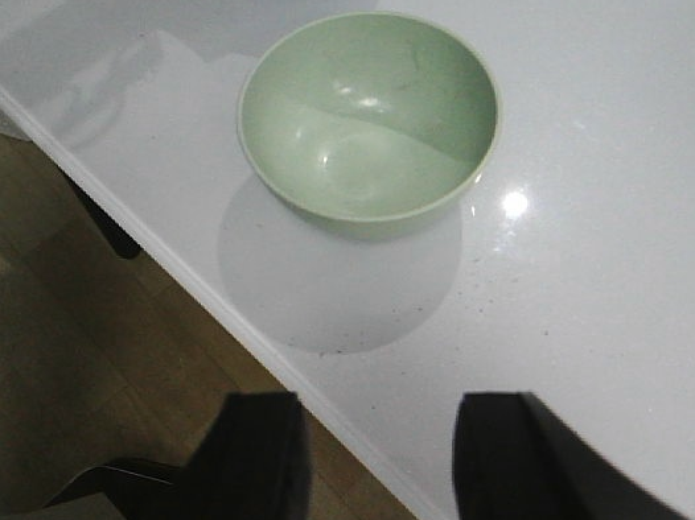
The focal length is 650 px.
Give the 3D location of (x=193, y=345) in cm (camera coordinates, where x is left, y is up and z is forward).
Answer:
(28.0, -15.5, 119.4)

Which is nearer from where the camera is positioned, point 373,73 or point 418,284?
point 418,284

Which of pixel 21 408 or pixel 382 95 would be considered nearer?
pixel 382 95

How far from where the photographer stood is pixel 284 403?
10.4cm

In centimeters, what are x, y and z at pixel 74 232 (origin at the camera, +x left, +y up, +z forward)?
(53.7, 5.3, 130.6)

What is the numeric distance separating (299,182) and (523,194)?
0.131 meters

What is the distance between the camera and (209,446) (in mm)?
94

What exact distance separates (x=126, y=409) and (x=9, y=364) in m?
0.236

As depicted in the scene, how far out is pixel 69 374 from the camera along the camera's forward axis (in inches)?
46.59

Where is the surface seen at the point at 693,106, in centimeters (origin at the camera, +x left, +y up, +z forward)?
(-21.6, 9.6, 40.6)

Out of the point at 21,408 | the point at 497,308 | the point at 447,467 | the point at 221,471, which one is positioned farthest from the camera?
the point at 21,408

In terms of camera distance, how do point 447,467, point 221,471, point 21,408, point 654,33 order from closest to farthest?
point 221,471 → point 447,467 → point 654,33 → point 21,408

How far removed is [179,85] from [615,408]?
322 millimetres

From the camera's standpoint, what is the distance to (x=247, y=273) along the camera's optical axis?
363mm

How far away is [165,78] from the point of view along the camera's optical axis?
0.428m

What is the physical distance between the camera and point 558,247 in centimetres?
36.4

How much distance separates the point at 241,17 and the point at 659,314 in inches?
12.82

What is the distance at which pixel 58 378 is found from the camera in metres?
1.182

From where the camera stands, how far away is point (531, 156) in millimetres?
392

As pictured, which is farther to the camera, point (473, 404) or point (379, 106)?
point (379, 106)

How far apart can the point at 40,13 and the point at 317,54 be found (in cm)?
21.9

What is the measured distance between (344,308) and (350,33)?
0.153m

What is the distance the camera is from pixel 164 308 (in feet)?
4.024
